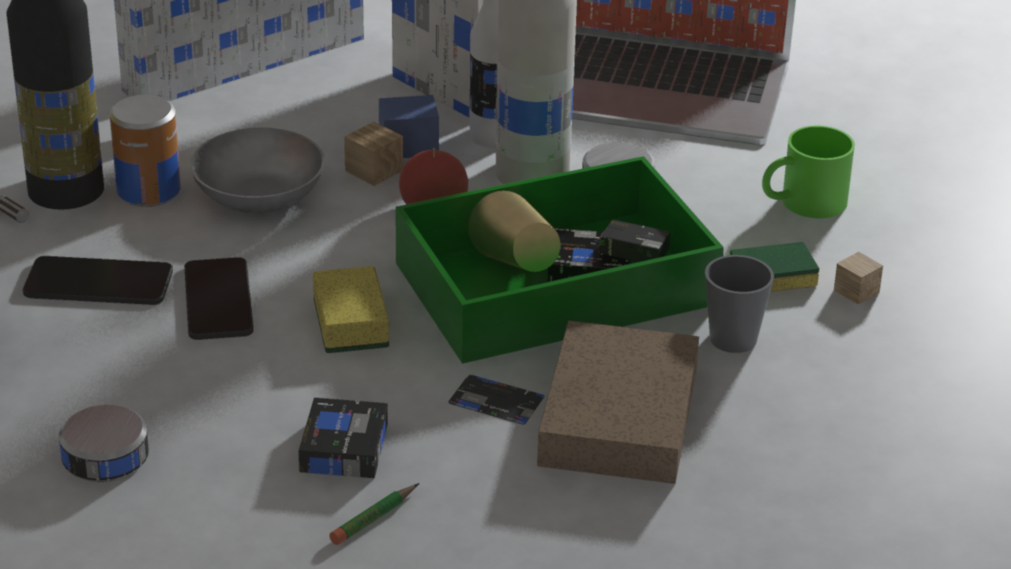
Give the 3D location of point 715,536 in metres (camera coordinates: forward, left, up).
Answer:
(2.145, -0.199, -0.238)

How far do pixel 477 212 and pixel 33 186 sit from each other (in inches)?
20.47

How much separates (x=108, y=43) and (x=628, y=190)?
2.498 ft

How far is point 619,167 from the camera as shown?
255.5 centimetres

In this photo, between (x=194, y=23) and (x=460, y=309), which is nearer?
(x=460, y=309)

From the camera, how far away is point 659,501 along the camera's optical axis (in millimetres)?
2185

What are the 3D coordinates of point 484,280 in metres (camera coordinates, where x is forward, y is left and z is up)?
(2.485, 0.023, 0.005)

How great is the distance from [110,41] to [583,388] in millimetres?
979

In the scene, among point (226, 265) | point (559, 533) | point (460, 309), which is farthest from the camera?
point (226, 265)

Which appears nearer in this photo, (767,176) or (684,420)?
(684,420)

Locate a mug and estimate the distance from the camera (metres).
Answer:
(814, 172), 2.572 metres

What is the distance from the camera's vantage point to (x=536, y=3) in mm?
2508

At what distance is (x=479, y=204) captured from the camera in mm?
2490

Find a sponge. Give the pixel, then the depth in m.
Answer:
(351, 309), 2.377 m

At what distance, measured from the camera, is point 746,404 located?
2315 millimetres

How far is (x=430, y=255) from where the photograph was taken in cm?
239.4

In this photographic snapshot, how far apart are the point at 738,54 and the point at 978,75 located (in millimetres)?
306

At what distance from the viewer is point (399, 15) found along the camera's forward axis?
2.80 m

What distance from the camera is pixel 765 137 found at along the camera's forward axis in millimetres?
2734
